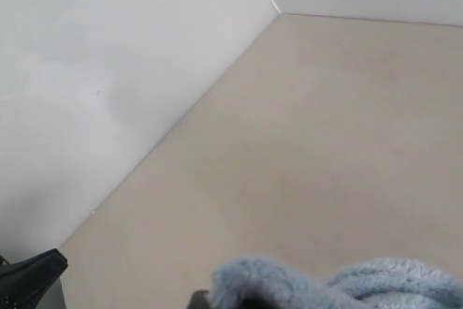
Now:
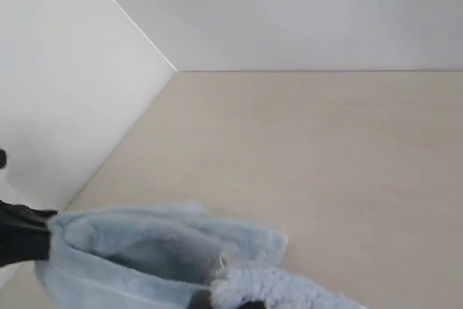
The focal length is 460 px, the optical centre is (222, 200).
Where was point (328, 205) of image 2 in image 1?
[461, 189]
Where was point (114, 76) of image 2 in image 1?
[215, 15]
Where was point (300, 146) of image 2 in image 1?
[428, 115]
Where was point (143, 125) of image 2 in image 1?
[238, 72]
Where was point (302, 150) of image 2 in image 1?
[431, 120]
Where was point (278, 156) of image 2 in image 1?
[398, 124]
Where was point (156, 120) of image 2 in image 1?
[253, 67]
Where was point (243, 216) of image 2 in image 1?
[350, 187]
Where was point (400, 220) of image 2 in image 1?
out of view
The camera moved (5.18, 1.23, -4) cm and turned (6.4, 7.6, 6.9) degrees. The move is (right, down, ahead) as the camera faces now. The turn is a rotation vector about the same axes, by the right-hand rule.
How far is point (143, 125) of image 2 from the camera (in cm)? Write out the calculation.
Same point in image 1: (238, 72)
Lens distortion: small
Corrected for the turn = (238, 72) rotated by (-6.4, -7.6, -6.9) degrees = (165, 128)
Parallax in x = 165 - 143 = 22 px
Pixels from centre = 165 - 222 = -57 px
Depth = (focal length * move right - pixels from centre * move ahead) / parallax = (460 * 5.18 - (-57) * (-4)) / 22 = (2382.8 - 228) / 22 = 2154.8 / 22 = 97.9 cm
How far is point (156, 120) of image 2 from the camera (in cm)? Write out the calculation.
Same point in image 1: (253, 67)
Lens distortion: small
Corrected for the turn = (253, 67) rotated by (-6.4, -7.6, -6.9) degrees = (179, 122)
Parallax in x = 179 - 156 = 23 px
Pixels from centre = 179 - 222 = -43 px
Depth = (focal length * move right - pixels from centre * move ahead) / parallax = (460 * 5.18 - (-43) * (-4)) / 23 = (2382.8 - 172) / 23 = 2210.8 / 23 = 96.1 cm
